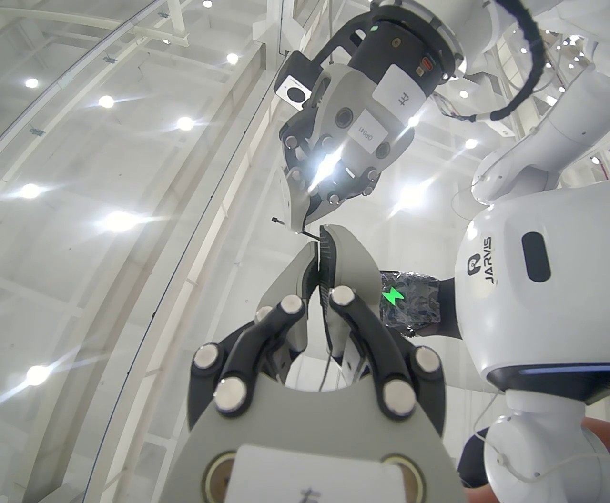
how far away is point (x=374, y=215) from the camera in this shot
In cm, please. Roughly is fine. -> 595 centimetres
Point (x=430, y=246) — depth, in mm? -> 5866 millimetres
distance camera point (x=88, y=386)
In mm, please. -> 4171 millimetres
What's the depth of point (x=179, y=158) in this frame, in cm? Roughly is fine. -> 564 centimetres
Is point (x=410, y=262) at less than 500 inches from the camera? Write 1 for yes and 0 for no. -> 1
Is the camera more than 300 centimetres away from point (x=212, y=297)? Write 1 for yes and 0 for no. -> 1
